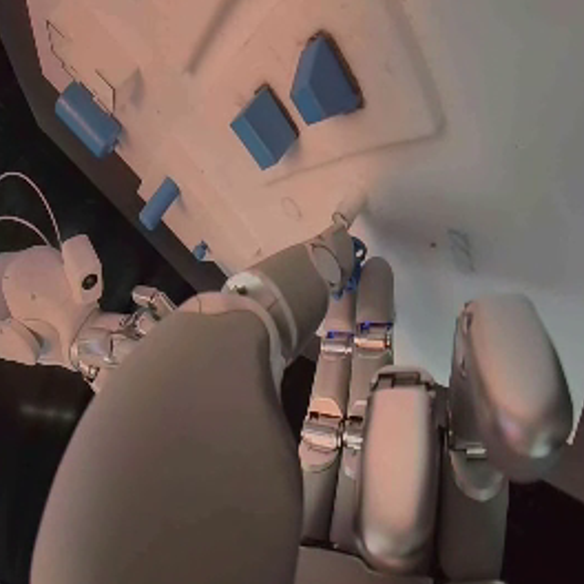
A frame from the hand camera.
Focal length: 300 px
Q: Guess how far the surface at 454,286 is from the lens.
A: 0.134 meters
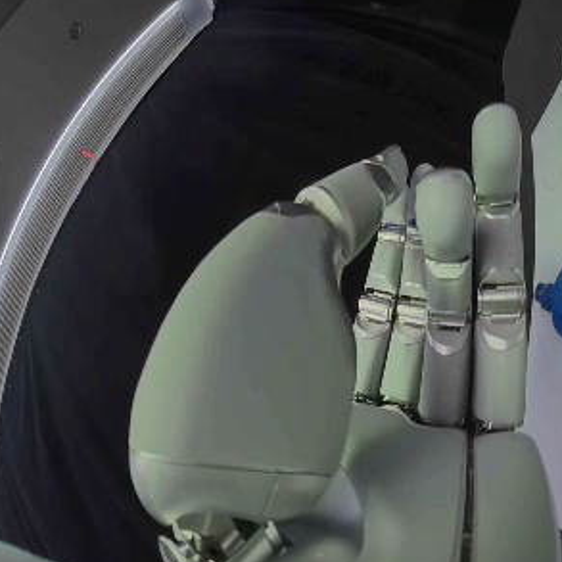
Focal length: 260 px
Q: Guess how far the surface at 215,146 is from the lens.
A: 0.900 meters
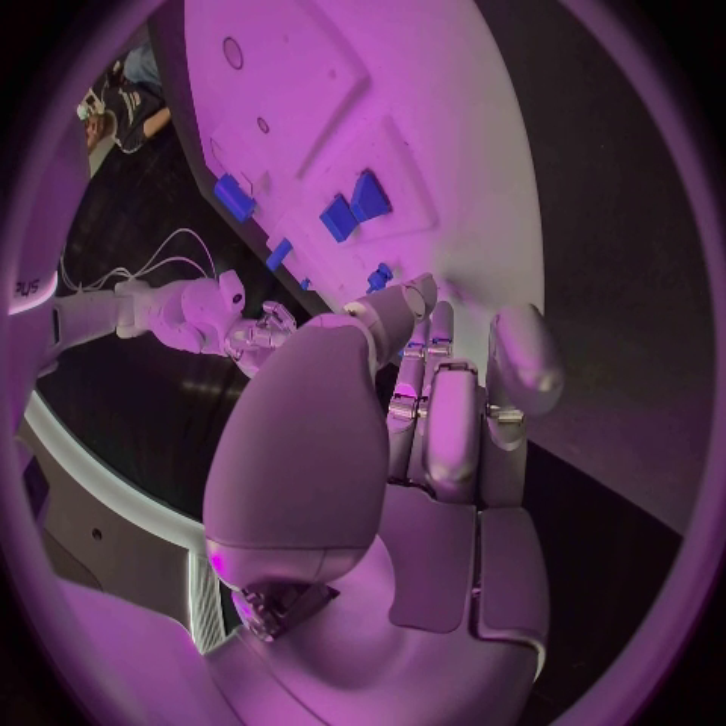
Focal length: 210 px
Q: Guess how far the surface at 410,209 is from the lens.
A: 0.099 meters
